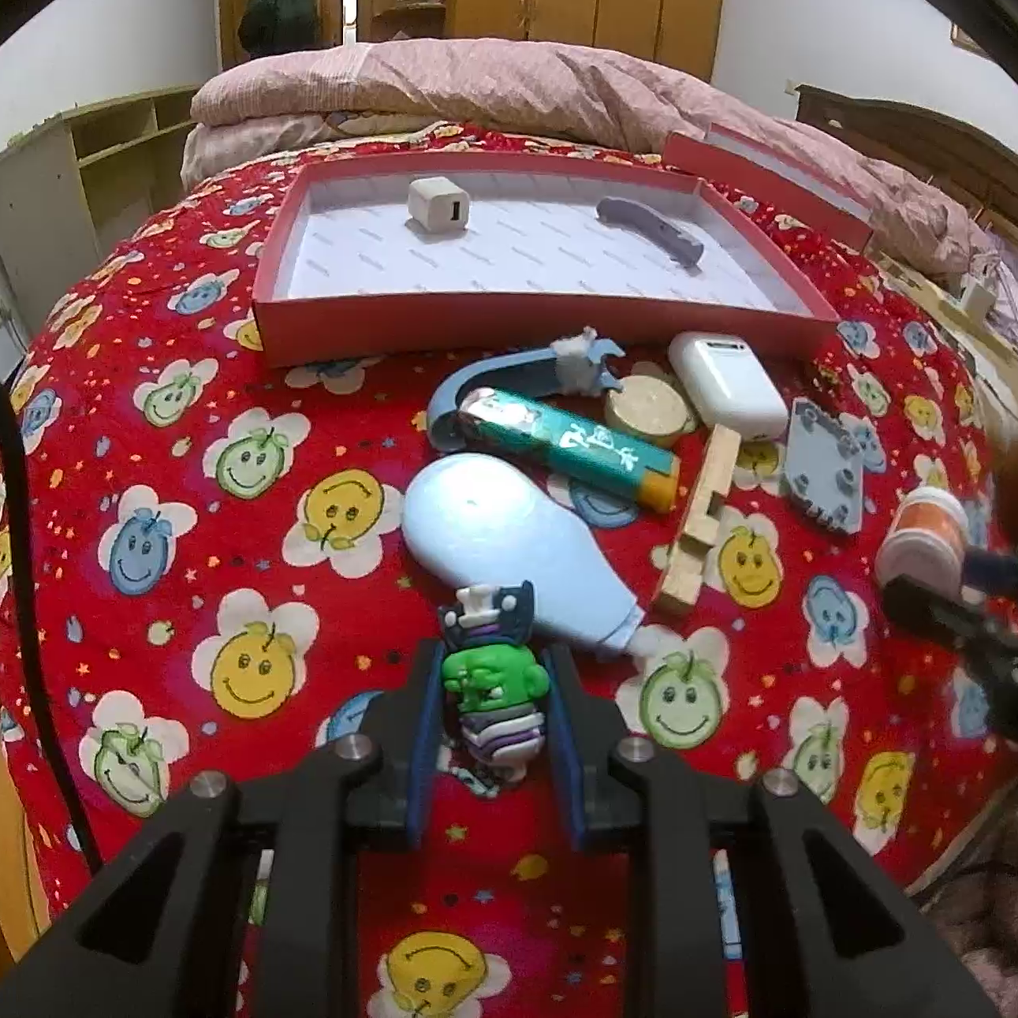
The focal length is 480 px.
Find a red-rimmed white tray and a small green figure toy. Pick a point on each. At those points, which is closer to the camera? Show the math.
Red-rimmed white tray: pixel (352, 279), depth ≈ 20.4 cm
Small green figure toy: pixel (497, 677), depth ≈ 10.5 cm
Comparison: 10.5 < 20.4
Closer to the camera: small green figure toy
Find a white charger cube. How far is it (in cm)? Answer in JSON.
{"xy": [435, 201], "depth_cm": 21.3}
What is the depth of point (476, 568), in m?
0.130
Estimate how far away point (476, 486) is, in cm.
14.2
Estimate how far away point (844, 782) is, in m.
0.110
